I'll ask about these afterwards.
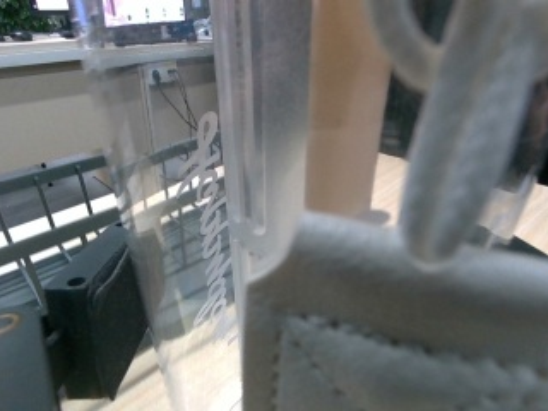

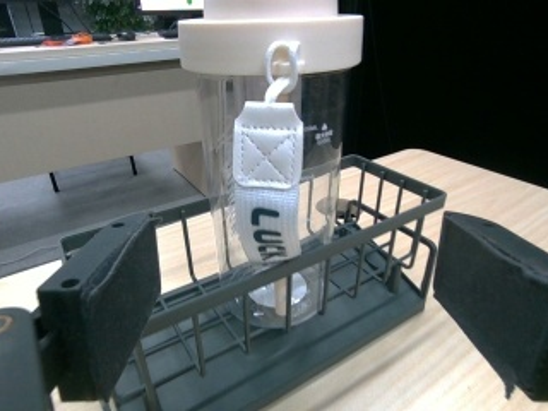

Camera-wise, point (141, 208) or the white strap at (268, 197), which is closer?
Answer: white strap at (268, 197)
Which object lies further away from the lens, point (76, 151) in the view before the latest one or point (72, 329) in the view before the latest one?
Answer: point (76, 151) in the view before the latest one
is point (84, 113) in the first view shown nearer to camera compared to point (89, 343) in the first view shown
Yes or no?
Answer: No.
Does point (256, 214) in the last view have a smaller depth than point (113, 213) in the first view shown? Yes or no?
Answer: Yes.
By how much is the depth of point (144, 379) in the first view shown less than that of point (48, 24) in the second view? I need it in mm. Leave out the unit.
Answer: 1393
